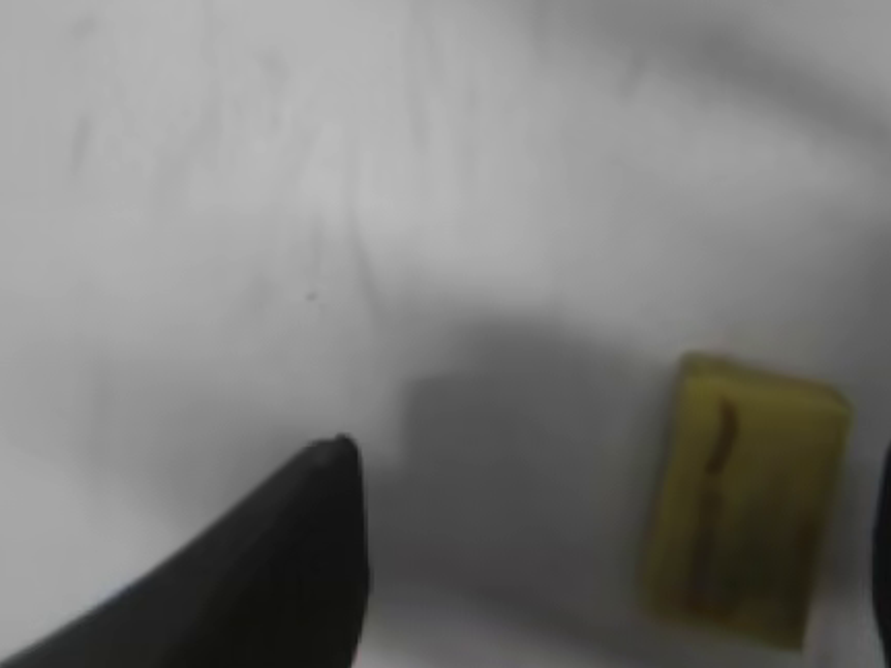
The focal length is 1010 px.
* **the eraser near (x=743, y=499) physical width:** 2.2 centimeters
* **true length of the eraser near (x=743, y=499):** 3.3 centimeters
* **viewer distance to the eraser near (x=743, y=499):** 12.9 centimeters
